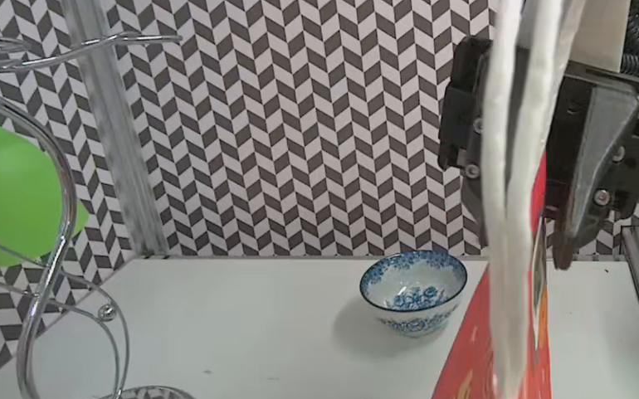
**By what amount is point <102, 159> deeper than point <266, 300>?
[1] 0.306 m [2] 0.158 m [3] 0.081 m**
2

**Guess how far point <213, 2> is from the lens.
[1] 1.594 m [2] 0.798 m**
2

**Relative to the camera, is point <274, 328> farther off than point <436, 187>?
[1] Yes [2] No**
2

**Tell me how far into the scene point <245, 275> sits, measured from the camera.
[1] 3.753 m [2] 0.798 m [3] 1.731 m [4] 8.136 m**
2

**How far away does point <425, 264> sit from the point where this was shot?
[1] 0.662 m [2] 0.450 m**
1

